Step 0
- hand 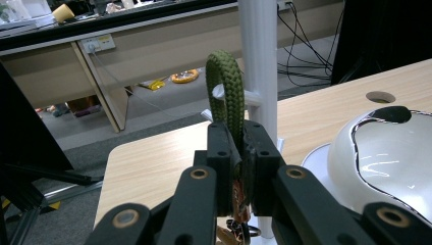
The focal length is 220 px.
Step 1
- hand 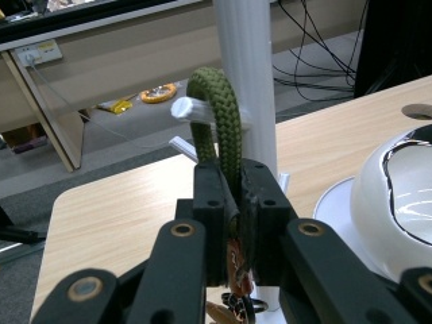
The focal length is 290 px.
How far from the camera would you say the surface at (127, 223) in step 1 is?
0.350 m.
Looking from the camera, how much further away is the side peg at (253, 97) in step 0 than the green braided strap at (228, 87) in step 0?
0.042 m.
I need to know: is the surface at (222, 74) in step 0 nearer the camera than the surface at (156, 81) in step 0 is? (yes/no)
Yes.
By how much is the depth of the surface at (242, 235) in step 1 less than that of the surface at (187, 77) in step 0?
2.095 m.
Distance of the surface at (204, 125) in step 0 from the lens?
0.453 m.
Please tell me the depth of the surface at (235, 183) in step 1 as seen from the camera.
0.104 m.
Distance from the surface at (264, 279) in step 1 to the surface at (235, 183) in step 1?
0.033 m.
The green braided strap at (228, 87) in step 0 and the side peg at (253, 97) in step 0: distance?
0.046 m.
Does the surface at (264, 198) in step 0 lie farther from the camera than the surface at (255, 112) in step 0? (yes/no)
No.
